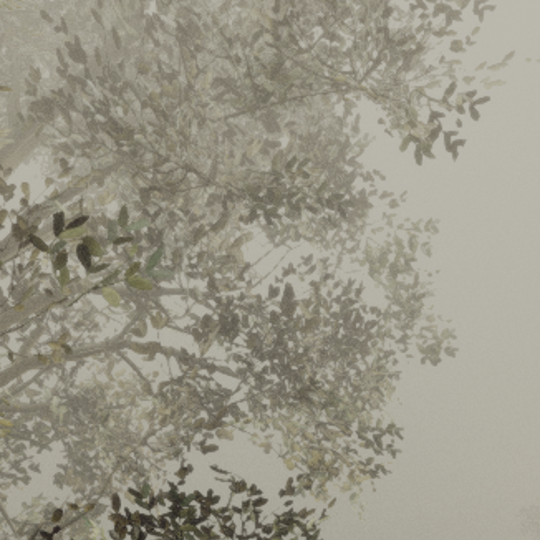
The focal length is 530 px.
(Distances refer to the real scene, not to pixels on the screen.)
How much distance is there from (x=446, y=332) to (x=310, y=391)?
3827mm

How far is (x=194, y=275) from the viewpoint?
7.20 m

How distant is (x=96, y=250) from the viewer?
4.37 m

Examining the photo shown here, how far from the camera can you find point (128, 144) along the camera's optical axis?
20.7 feet

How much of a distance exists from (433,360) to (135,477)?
6.91 metres

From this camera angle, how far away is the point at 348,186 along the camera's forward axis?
8.82 meters

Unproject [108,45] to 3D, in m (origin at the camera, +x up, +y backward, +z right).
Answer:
(3.77, -9.82, -2.71)

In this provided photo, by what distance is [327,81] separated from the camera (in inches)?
291

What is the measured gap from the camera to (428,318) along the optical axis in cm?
1035

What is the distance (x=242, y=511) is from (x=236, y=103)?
4.77 meters

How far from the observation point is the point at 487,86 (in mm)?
5424

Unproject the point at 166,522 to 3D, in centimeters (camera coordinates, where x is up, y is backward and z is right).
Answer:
(-271, -546, -108)

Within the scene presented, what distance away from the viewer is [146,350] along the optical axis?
24.5 ft

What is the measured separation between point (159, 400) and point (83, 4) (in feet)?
23.8

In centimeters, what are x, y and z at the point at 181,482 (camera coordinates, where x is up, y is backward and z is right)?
(-224, -538, -90)

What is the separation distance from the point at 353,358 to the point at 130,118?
639 centimetres

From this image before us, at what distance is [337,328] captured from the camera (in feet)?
28.9
